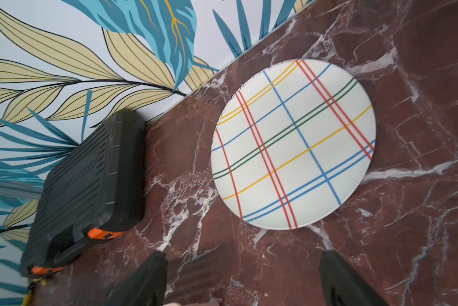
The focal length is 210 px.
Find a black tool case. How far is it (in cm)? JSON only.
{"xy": [90, 206], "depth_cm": 41.9}
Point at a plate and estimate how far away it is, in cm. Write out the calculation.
Position in the image: (293, 147)
Edge pixels: (238, 216), (346, 72)
Apparent size = √((346 − 238)² + (216 − 72)²) = 180 px
True size ≈ 24.8 cm
Distance from the camera = focal length × true size ÷ apparent size = 210 × 24.8 ÷ 180 = 28.9 cm
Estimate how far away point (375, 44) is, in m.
0.31
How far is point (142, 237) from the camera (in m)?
0.42
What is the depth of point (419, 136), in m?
0.24
